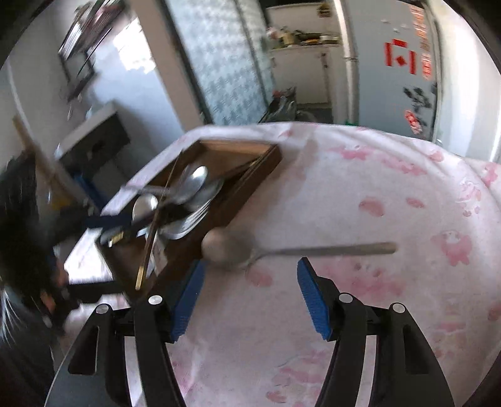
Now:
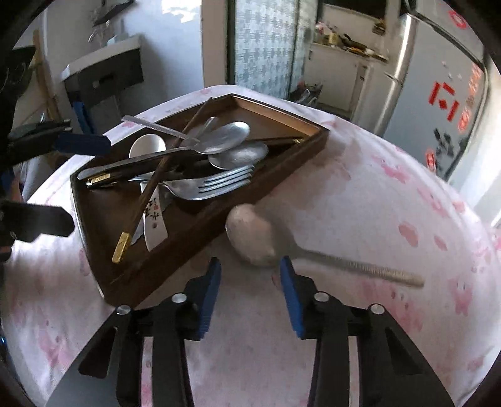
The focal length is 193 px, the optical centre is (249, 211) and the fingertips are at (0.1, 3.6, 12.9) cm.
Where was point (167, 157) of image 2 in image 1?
[158, 211]
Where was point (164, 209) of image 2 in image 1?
[165, 247]
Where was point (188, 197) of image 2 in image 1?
[175, 237]
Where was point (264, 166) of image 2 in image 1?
[224, 196]
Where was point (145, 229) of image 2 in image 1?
[154, 265]
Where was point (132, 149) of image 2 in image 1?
[134, 210]
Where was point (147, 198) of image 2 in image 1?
[151, 243]
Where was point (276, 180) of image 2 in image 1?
[239, 202]
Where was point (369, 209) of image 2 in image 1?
[328, 197]
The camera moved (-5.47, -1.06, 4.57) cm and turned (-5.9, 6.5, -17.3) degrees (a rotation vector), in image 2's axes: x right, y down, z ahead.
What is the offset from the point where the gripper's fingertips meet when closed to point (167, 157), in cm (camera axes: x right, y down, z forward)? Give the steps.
Same point in image 1: (158, 211)
Lens distortion: too large to triangulate
Depth by eye: about 15.6 cm
Right of the camera: about -7.3 cm
Down from the camera: about -4.8 cm
From the fingertips = (right, down, depth) - fingertips = (-7.3, -4.8, 15.6) - (0.1, 3.6, 12.9) = (-7.4, -8.4, 2.7) cm
Between the fingers? no
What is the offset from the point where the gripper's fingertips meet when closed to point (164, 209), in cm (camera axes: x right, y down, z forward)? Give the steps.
Same point in image 1: (165, 247)
Lens distortion: too large to triangulate
Depth by eye: about 14.6 cm
Right of the camera: about -7.0 cm
Down from the camera: about -0.1 cm
From the fingertips = (right, down, depth) - fingertips = (-7.0, -0.1, 14.6) - (0.1, 3.6, 12.9) = (-7.1, -3.7, 1.7) cm
Between the fingers? no
